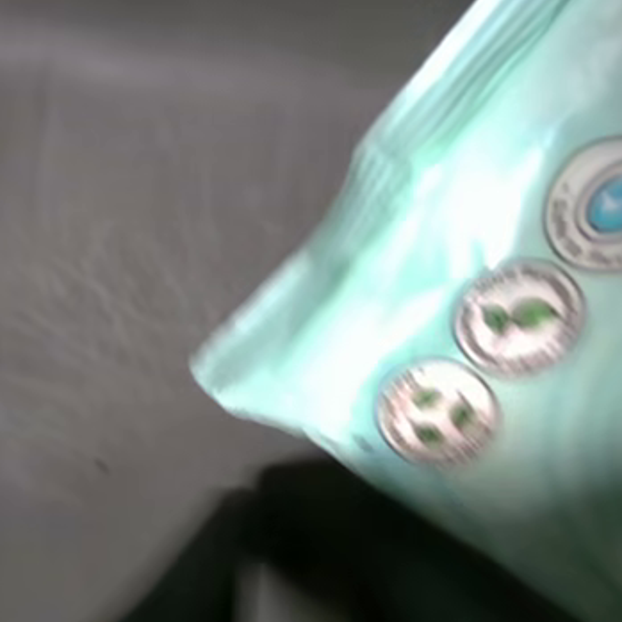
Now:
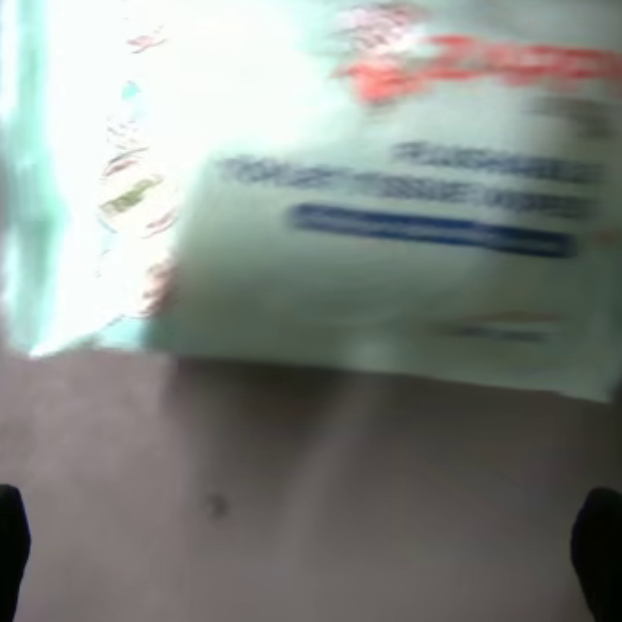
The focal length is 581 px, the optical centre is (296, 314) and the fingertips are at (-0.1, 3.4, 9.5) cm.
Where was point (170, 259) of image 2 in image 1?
[493, 413]
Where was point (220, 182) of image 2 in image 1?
out of view
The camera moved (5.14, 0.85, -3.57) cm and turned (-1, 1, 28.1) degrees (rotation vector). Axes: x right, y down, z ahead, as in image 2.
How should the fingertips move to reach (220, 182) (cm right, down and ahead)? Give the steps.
Same point in image 1: out of view, so can't triangulate
Depth by eye ≈ 9.6 cm
Right of the camera = (x - centre x) * depth / focal length = (220 - 296) * 9.6 / 581 = -1.3 cm
Down from the camera = (y - centre y) * depth / focal length = (182 - 314) * 9.6 / 581 = -2.2 cm
From the fingertips = (right, down, depth) - fingertips = (-1.3, -2.2, 9.6) - (-0.1, 3.4, 9.5) = (-1.2, -5.6, 0.1) cm
Between the fingers? no
